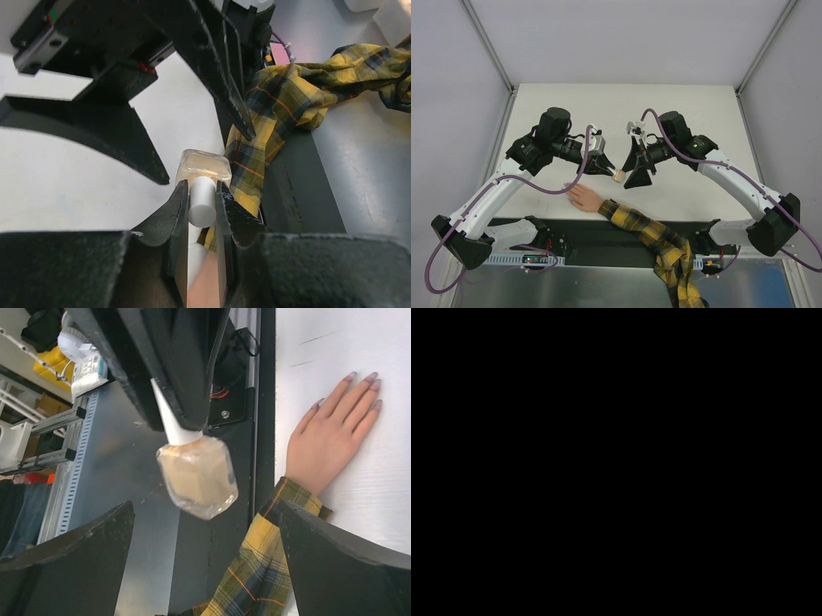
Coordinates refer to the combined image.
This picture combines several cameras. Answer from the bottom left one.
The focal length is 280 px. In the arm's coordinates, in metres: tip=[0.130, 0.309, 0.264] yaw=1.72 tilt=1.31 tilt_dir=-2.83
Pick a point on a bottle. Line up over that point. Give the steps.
Bottle: at (197, 479)
Where the gripper would land: (205, 509)
Error right in the picture: about 0.012 m, after correcting for the viewing angle (in raw pixels, the point is left of the landing spot)
Error up in the picture: about 0.006 m
Picture right, in the arm's axes = (cos(yaw), sin(yaw)) = (cos(1.72), sin(1.72)) = (-0.149, 0.989)
Picture up, in the arm's axes = (-sin(yaw), cos(yaw)) = (-0.989, -0.149)
Move = error right * picture right + error up * picture up = 0.012 * (-0.149, 0.989) + 0.006 * (-0.989, -0.149) = (-0.008, 0.011) m
Goal = tip + move = (0.130, 0.309) + (-0.008, 0.011) = (0.122, 0.320) m
Distance to move = sqrt((-0.008)^2 + 0.011^2) = 0.014 m
Lined up before the move (within 0.02 m)? 0.014 < 0.02, so yes
